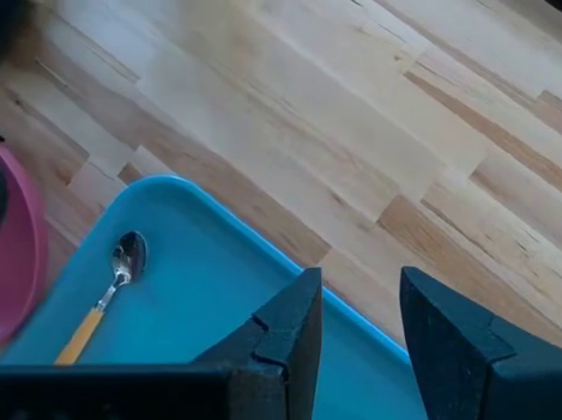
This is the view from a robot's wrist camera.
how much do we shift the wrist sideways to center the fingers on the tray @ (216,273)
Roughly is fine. I'd say 0.13 m to the left.
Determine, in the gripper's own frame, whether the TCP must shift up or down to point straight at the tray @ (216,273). In the end effector's frame, the vertical direction toward the tray @ (216,273) is down.
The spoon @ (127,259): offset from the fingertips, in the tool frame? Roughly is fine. Move 0.22 m to the left, 0.12 m down and 0.26 m forward.
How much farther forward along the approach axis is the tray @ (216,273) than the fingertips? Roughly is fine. Roughly 0.26 m ahead of the tips.
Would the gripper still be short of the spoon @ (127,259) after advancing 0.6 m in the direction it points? Nope
